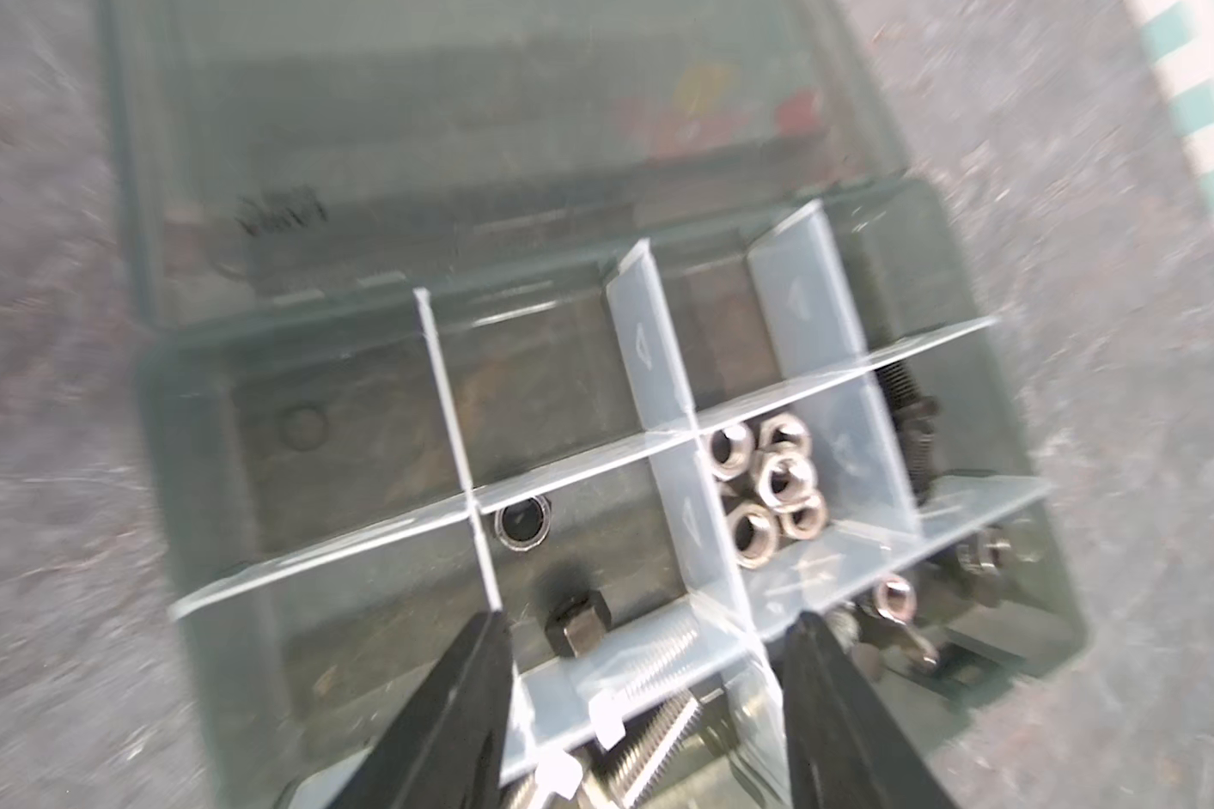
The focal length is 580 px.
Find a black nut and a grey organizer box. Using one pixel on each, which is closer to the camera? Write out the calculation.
Black nut: pixel (576, 629), depth ~ 20.2 cm
Grey organizer box: pixel (525, 217), depth ~ 24.3 cm
Compare the depths: 20.2 < 24.3
Answer: black nut
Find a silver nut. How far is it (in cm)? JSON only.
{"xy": [754, 532], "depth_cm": 24.4}
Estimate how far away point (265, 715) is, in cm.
17.9
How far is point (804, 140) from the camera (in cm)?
29.8
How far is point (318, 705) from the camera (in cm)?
19.0
